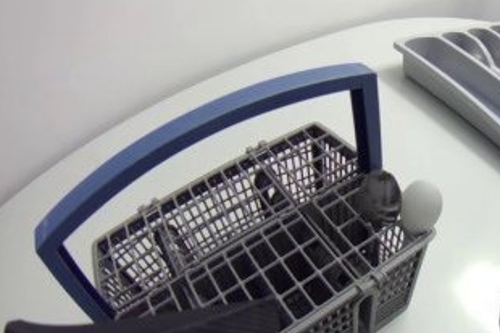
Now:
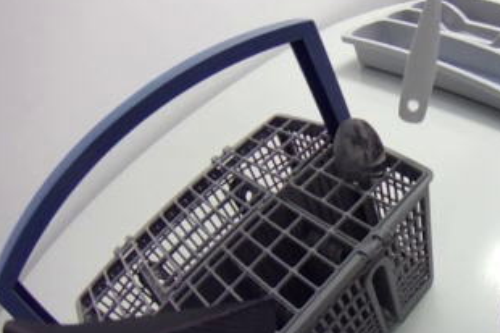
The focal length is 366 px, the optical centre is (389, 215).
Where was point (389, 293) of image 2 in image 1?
[369, 314]
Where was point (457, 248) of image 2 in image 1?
[438, 283]
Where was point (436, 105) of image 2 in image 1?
[462, 141]
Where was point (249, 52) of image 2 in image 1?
[312, 93]
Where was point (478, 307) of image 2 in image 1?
out of view
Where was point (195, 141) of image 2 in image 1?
hidden
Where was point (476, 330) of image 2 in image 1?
out of view
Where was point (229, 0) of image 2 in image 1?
out of view
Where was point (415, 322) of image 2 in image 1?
out of view
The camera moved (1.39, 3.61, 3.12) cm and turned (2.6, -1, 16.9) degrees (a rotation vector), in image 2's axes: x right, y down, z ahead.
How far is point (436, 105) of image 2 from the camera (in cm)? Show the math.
Match in image 1: (462, 141)
Lens distortion: small
Corrected for the turn = (462, 141) rotated by (-2.6, 1, -16.9) degrees = (446, 139)
Parallax in y = 139 - 105 = 34 px
Pixels from centre = 139 - 215 = -76 px
Depth = (focal length * move down - pixels from centre * move ahead) / parallax = (366 * 3.61 - (-76) * 3.12) / 34 = (1321.26 - (-237.12)) / 34 = 1558.38 / 34 = 45.8 cm
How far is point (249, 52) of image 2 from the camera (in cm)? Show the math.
Match in image 1: (312, 93)
Lens distortion: too large to triangulate
Depth by eye ≈ 15.2 cm
